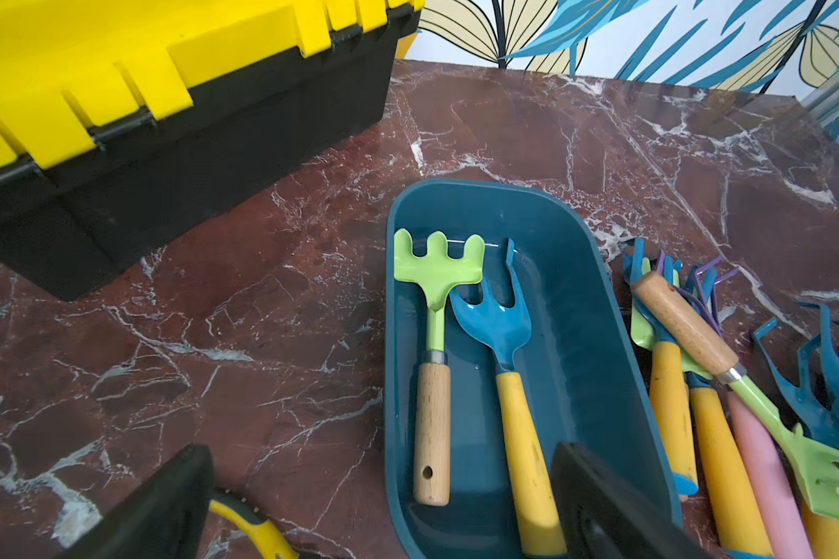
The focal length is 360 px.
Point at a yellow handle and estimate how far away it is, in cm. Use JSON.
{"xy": [669, 398], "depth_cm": 25.4}
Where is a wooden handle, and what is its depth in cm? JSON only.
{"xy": [683, 322], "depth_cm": 27.4}
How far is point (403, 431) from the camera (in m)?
0.251
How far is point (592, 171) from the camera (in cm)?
42.2
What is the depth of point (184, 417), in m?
0.242
